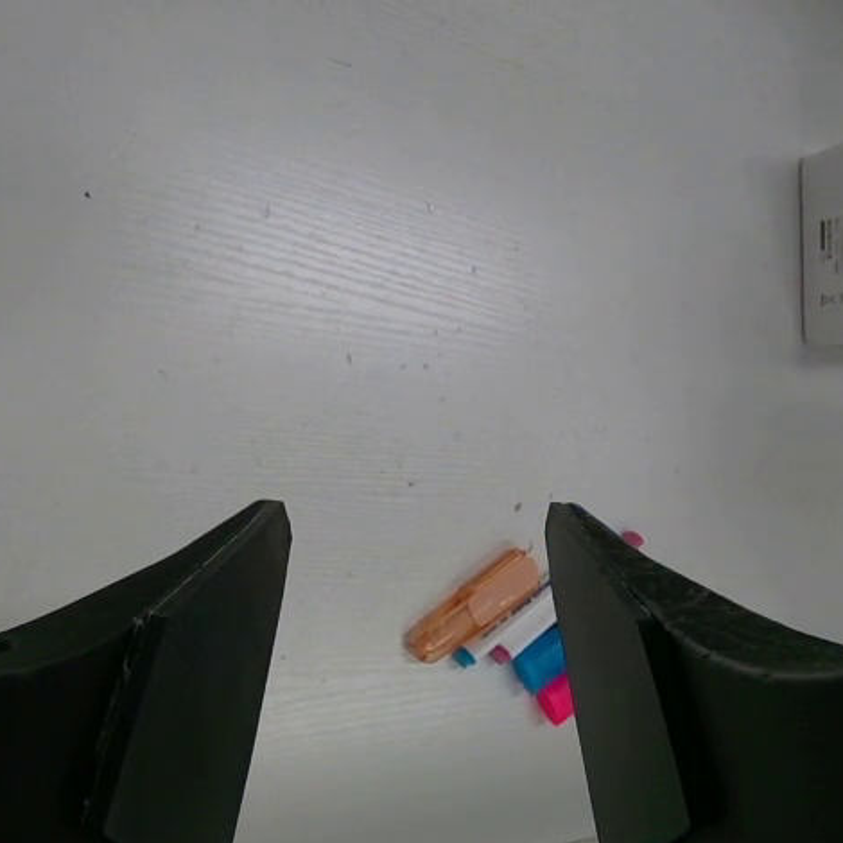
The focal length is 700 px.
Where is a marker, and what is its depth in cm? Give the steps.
Location: (470, 610)
Opposite edges: (415, 654), (533, 561)
Span in pixels = sqrt((533 - 415)^2 + (654 - 561)^2) = 150 px
True span ≈ 8.4 cm
Depth = focal length * true span / span in pixels = 700 * 8.4 / 150 = 39.2 cm
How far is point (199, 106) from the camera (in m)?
0.315
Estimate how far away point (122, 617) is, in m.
0.085
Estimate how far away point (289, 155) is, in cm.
33.5
